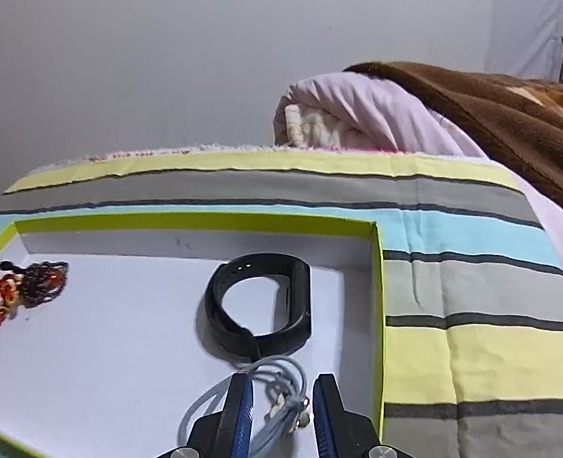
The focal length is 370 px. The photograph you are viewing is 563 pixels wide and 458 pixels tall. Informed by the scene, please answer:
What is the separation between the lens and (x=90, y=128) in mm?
1119

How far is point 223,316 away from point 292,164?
0.189 meters

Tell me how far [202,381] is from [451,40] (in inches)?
65.42

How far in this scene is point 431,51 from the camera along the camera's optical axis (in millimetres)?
1329

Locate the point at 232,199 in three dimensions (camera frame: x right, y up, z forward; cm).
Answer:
(-3.8, 2.3, 28.4)

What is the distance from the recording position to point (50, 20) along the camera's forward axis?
86.4 cm

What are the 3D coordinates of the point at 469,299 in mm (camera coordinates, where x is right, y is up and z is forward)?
(103, -35, 180)

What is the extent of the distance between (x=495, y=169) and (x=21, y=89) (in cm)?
131.7

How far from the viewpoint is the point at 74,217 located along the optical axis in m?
0.233

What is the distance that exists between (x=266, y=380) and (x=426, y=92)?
1.648 ft

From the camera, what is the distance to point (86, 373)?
0.527 feet

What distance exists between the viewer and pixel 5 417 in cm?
13.6

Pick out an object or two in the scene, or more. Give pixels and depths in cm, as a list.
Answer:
- pink quilt (372, 109): 49.9 cm
- black wristband (265, 306): 19.1 cm

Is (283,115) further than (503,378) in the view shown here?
Yes

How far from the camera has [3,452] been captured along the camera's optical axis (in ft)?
0.393

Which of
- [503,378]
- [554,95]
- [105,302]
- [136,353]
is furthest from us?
[554,95]

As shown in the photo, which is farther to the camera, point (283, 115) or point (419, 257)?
point (283, 115)

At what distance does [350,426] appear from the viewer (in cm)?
8.5
